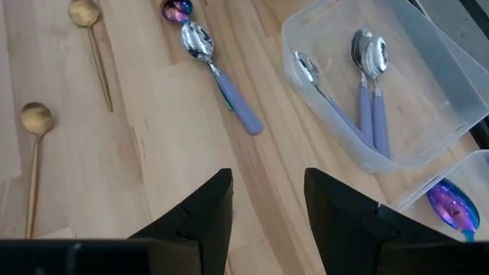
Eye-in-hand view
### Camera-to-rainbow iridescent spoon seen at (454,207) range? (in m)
0.304

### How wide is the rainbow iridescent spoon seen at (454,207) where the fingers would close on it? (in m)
0.038

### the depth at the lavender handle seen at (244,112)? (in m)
0.354

